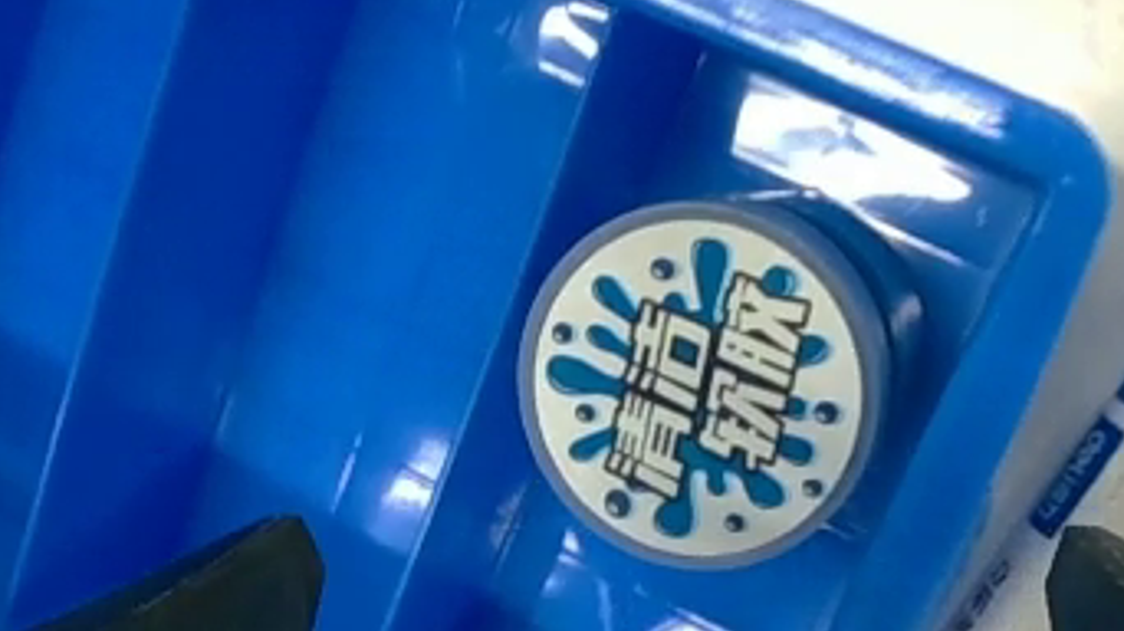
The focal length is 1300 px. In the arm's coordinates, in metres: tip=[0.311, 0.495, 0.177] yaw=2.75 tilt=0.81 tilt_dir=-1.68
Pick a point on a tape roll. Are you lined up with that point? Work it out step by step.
Tape roll: pixel (698, 389)
Spot straight below the gripper: (810, 465)
Gap right in the image ≈ -0.019 m
Gap up in the image ≈ 0.012 m
Image right, in the arm's axes = (cos(yaw), sin(yaw)) = (cos(2.75), sin(2.75)) = (-0.924, 0.382)
Image up, in the arm's axes = (-sin(yaw), cos(yaw)) = (-0.382, -0.924)
Move = gap right × image right + gap up × image up = -0.019 × (-0.924, 0.382) + 0.012 × (-0.382, -0.924) = (0.013, -0.018) m
Target = tip + move = (0.311, 0.495) + (0.013, -0.018) = (0.324, 0.477) m
Distance to move = √(0.013² + (-0.018)²) = 0.022 m
Lined up (within 0.02 m)? 0.022 ≥ 0.02, so no
